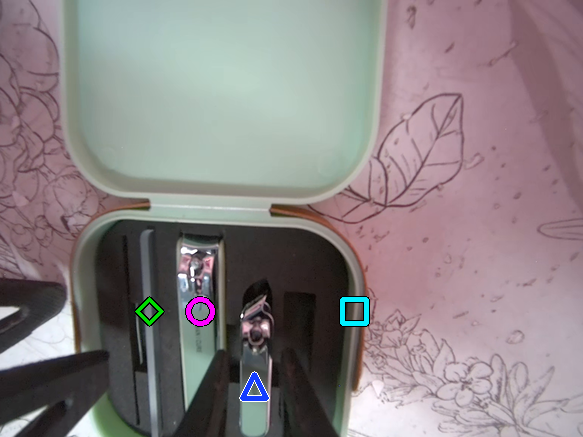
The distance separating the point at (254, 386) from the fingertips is 0.7 inches.
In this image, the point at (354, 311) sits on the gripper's right.
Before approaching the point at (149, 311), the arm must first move 1.7 inches left and 0.5 inches up.
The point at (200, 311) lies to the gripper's left.
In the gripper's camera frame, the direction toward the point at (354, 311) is up.
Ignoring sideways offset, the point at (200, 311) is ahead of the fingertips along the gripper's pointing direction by 0.4 inches.
